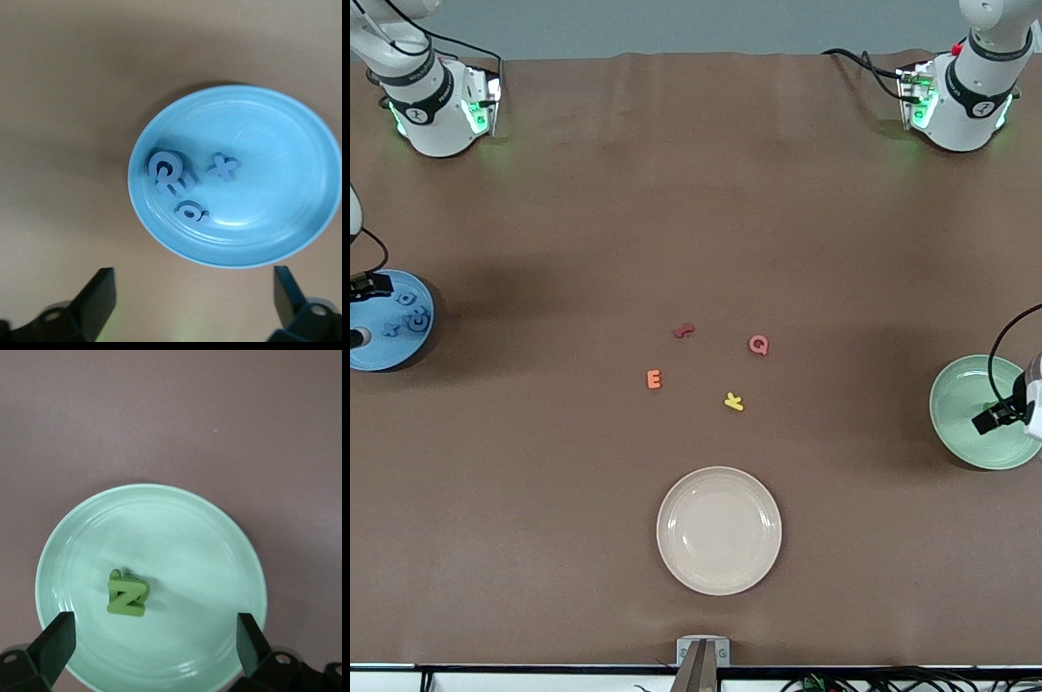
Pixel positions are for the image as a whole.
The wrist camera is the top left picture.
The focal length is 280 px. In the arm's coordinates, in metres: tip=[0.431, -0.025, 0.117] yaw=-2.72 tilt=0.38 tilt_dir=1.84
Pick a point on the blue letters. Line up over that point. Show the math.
Blue letters: pixel (186, 185)
Where the gripper would land: (207, 177)
Error right in the picture ≈ -0.020 m
Error up in the picture ≈ -0.008 m
Picture right, in the arm's axes = (cos(yaw), sin(yaw)) = (cos(-2.72), sin(-2.72)) = (-0.912, -0.409)
Picture up, in the arm's axes = (-sin(yaw), cos(yaw)) = (0.409, -0.912)
Move = error right × picture right + error up × picture up = -0.020 × (-0.912, -0.409) + (-0.008) × (0.409, -0.912) = (0.015, 0.015) m
New position = tip + move = (0.431, -0.025) + (0.015, 0.015) = (0.446, -0.010) m
Distance to move = √(0.015² + 0.015²) = 0.021 m
Already lined up (within 0.02 m)? 0.021 ≥ 0.02, so no
